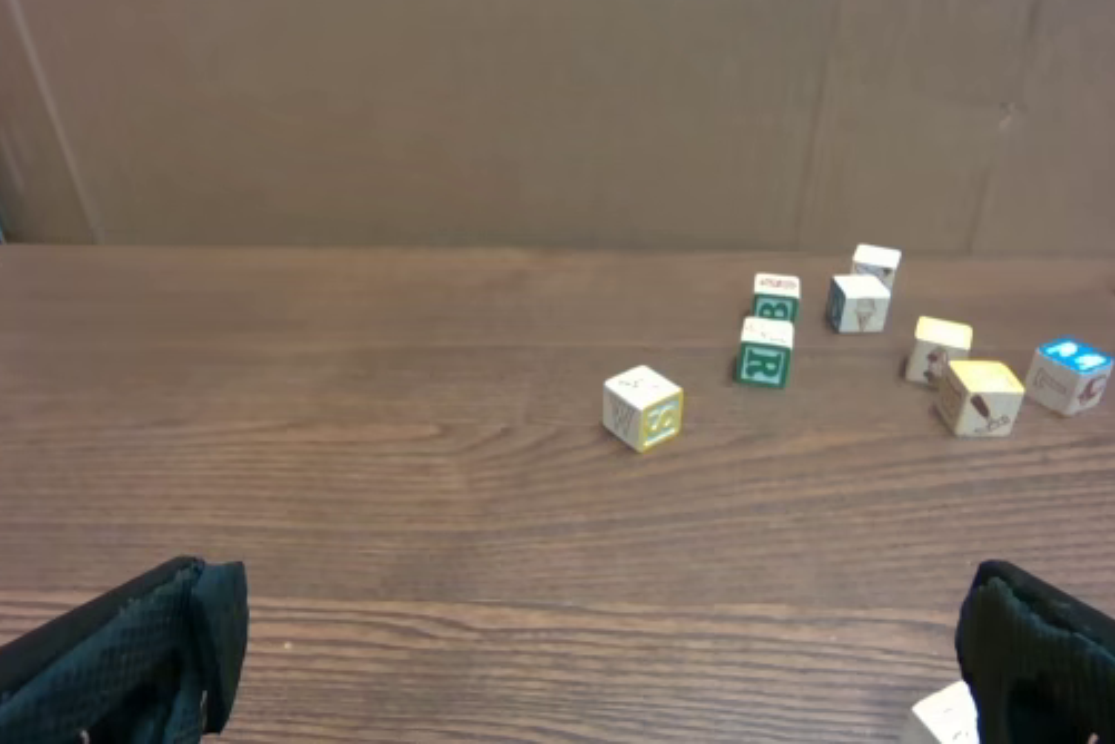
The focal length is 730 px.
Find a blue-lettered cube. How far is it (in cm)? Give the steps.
Location: (855, 312)
Opposite edges: (829, 304), (889, 304)
Apparent span = 889 - 829 = 60 px
Real span ≈ 3.8 cm
Depth = focal length × real span / apparent span = 730 × 3.8 / 60 = 46.2 cm
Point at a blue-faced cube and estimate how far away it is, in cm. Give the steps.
Location: (1069, 373)
Opposite edges: (1055, 408), (1081, 342)
Apparent span = √((1081 - 1055)² + (408 - 342)²) = 71 px
Real span ≈ 4.1 cm
Depth = focal length × real span / apparent span = 730 × 4.1 / 71 = 42.2 cm
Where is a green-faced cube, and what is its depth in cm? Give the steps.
Location: (766, 335)
Opposite edges: (760, 383), (769, 319)
Apparent span = √((769 - 760)² + (383 - 319)²) = 65 px
Real span ≈ 3.9 cm
Depth = focal length × real span / apparent span = 730 × 3.9 / 65 = 43.8 cm
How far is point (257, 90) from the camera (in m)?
0.59
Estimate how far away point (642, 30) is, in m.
0.54
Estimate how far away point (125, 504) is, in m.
0.35
